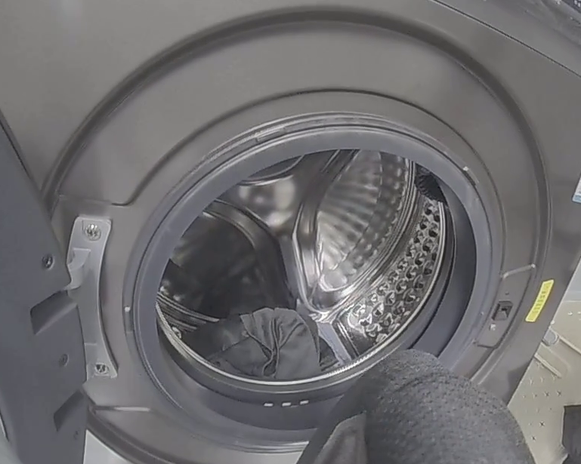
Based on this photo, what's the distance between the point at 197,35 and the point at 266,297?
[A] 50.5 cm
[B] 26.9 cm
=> [A]
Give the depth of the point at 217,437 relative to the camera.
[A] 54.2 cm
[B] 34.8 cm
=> [B]
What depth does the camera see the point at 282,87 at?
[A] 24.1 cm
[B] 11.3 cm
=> [A]
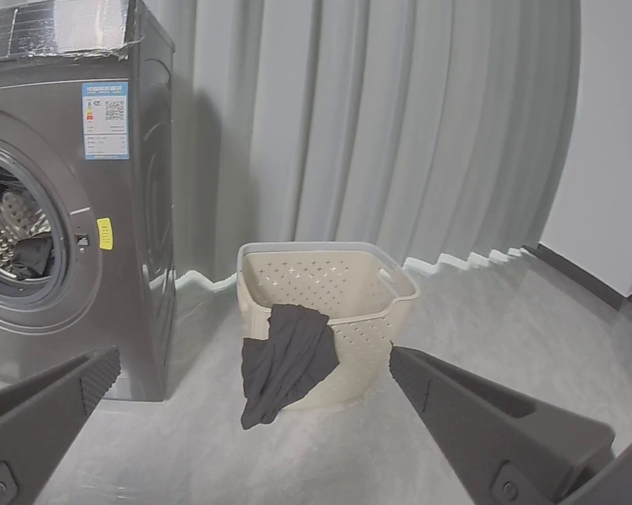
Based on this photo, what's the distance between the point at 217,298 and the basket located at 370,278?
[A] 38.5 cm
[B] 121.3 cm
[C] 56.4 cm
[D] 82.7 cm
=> [C]
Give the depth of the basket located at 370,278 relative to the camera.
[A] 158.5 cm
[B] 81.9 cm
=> [B]
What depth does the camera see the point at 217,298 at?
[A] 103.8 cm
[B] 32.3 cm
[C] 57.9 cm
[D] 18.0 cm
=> [A]
